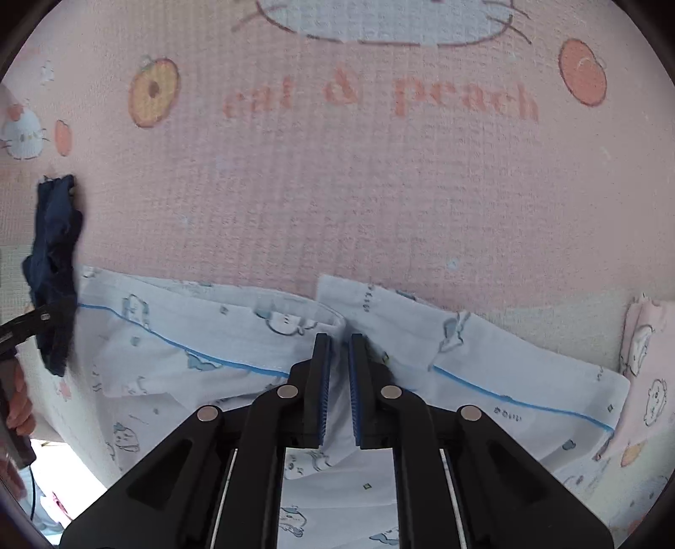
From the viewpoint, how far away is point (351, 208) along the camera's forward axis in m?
0.169

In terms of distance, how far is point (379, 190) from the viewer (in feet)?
0.542

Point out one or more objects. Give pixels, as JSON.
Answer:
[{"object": "navy garment", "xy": [55, 261]}, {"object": "pink printed cloth", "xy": [645, 358]}, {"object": "shirt", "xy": [202, 334]}]

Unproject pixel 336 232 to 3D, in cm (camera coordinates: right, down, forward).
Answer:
(0.1, -3.3, 17.4)

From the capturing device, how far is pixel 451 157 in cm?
15.5

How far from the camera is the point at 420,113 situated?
0.148 meters

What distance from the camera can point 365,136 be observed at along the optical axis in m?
0.158

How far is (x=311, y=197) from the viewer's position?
17.1cm

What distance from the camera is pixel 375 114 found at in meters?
0.152

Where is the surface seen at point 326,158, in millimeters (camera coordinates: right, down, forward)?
(-6, -85, 164)

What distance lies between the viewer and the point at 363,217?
0.170m
